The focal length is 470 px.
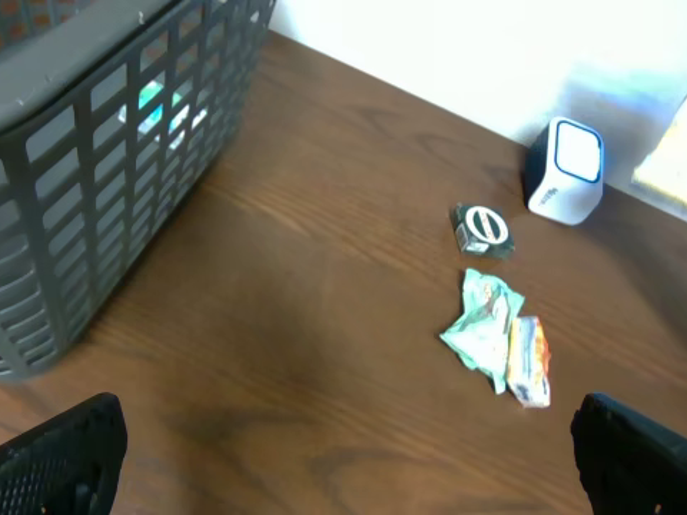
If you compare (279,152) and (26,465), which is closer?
(26,465)

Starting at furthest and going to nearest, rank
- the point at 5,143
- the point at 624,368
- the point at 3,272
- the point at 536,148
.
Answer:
the point at 536,148 > the point at 624,368 > the point at 3,272 > the point at 5,143

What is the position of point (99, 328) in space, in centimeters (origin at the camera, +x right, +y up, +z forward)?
(-19.5, -5.7, 37.1)

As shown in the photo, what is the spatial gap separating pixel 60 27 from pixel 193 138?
0.633 feet

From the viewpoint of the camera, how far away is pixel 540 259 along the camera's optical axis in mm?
588

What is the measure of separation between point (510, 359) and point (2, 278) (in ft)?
1.33

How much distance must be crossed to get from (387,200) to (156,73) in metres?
0.36

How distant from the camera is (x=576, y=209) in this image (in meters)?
0.62

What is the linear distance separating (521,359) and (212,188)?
35.7 cm

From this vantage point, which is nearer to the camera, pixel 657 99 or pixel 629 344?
pixel 629 344

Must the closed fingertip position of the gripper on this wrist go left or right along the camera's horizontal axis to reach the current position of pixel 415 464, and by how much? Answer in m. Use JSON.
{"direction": "right", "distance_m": 0.061}

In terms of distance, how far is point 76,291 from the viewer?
278mm

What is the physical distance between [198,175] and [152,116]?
151 millimetres

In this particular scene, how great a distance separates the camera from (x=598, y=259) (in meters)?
0.63

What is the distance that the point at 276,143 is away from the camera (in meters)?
0.56

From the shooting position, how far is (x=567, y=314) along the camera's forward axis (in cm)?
54.8

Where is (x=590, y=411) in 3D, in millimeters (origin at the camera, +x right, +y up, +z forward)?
(47, -29, 87)

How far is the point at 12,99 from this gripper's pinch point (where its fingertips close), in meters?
0.14

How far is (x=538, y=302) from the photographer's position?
1.781 ft

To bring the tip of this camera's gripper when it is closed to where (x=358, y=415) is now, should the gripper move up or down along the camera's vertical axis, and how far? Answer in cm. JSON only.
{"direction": "down", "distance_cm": 10.1}

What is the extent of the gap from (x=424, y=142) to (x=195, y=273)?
0.38 m

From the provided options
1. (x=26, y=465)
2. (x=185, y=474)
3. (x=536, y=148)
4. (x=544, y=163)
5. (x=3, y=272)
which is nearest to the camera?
(x=26, y=465)

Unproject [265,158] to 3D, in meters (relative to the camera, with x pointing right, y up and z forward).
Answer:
(-0.090, 0.115, 0.538)

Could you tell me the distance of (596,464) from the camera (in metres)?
0.08

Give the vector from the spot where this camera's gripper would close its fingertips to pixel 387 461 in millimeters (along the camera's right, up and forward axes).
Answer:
(37, -134, 287)

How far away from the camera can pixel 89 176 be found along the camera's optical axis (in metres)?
0.22

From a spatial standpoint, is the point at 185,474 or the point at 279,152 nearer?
the point at 185,474
